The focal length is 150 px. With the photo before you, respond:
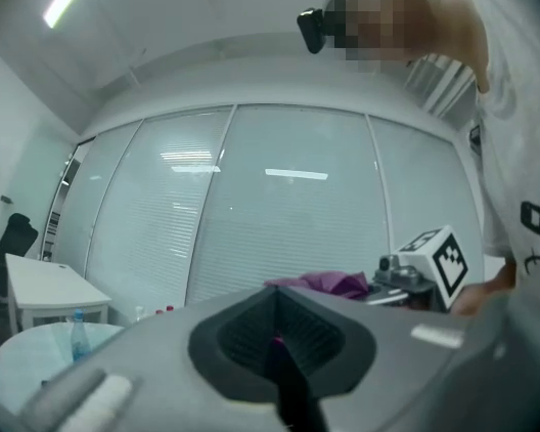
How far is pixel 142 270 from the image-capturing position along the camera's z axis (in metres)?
0.799

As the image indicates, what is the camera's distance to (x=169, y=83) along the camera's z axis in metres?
1.441

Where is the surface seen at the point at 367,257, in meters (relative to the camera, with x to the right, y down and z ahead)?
(0.547, 0.234, 0.771)

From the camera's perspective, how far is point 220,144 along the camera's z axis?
104.3 centimetres

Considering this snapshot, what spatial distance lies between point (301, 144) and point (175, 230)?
1.012 metres

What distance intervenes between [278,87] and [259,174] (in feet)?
3.316

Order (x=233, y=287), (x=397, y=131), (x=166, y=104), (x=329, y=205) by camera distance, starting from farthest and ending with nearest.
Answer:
1. (x=166, y=104)
2. (x=397, y=131)
3. (x=329, y=205)
4. (x=233, y=287)

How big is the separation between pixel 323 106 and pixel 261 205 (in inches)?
39.97

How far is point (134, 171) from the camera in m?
1.051

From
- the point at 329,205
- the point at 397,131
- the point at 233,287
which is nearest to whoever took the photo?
the point at 233,287

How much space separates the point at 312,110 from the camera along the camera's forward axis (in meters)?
1.115

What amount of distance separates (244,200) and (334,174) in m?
0.590

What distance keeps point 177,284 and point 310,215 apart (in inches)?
34.06

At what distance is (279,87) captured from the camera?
3.970 feet

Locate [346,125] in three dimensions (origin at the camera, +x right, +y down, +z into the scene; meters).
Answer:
(0.608, -0.716, 1.045)

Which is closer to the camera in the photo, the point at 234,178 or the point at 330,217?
the point at 330,217

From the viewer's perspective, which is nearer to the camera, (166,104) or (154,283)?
(154,283)

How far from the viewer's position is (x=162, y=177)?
1004 mm

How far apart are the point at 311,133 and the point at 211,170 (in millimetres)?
769

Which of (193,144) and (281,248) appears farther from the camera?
(193,144)

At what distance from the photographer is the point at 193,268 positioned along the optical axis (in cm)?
80.0

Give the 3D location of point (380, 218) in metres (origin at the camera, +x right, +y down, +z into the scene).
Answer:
(0.675, 0.018, 0.824)

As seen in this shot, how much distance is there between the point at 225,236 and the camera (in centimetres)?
84.7
